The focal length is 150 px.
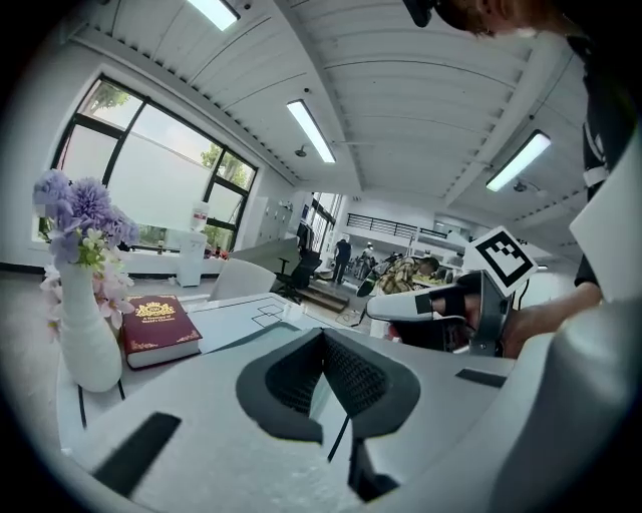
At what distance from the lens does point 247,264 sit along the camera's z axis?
1009 mm

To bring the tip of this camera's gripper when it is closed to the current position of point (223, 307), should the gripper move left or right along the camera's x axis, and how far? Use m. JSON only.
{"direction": "left", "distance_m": 0.367}

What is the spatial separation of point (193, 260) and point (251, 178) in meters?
2.237

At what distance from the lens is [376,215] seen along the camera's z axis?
4851 millimetres

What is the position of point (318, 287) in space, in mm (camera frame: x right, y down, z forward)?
(-67, 712, 3281)

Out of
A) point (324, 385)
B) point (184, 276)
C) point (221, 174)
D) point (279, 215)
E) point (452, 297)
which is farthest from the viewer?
point (279, 215)

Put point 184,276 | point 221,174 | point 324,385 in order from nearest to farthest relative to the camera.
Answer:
1. point 324,385
2. point 184,276
3. point 221,174

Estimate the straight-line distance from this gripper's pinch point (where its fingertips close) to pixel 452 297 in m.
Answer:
0.116

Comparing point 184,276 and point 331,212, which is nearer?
point 184,276

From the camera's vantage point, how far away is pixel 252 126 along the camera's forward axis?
6.932 feet

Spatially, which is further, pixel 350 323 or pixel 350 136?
pixel 350 323

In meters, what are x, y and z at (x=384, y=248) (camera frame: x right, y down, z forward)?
(2.096, -0.192, 4.815)

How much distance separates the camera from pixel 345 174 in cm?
321.2

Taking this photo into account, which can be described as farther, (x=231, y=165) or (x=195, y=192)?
(x=231, y=165)

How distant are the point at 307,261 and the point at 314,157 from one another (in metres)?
2.173

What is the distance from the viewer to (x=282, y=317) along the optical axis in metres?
0.562

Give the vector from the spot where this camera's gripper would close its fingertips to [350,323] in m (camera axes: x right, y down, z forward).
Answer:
(0.494, 1.135, 2.359)

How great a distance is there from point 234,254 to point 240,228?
1.001m

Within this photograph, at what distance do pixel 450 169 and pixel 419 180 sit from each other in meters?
0.692

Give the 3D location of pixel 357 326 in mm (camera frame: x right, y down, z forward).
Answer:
(611, 1216, 2397)

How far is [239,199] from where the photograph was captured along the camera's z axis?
10.020ft

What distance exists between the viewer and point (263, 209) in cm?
287.5

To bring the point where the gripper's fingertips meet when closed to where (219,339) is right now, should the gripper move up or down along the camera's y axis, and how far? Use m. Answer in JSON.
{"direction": "down", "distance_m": 0.169}

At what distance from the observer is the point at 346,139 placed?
1894mm

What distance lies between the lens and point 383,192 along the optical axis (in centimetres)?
320.6

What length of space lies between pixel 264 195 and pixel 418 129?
319.0 cm

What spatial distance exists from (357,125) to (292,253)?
9.421 ft
